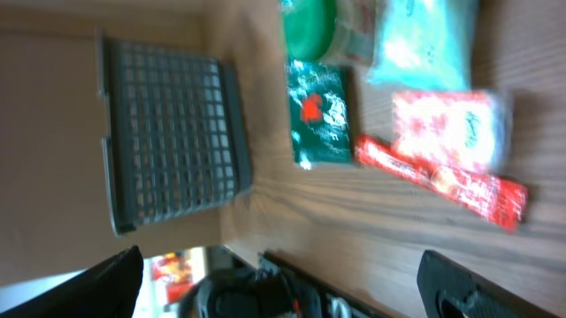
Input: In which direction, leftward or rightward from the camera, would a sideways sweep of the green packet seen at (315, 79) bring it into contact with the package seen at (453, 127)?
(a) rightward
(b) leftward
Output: a
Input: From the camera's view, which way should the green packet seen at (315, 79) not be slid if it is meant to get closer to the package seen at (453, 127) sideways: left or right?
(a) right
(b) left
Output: b
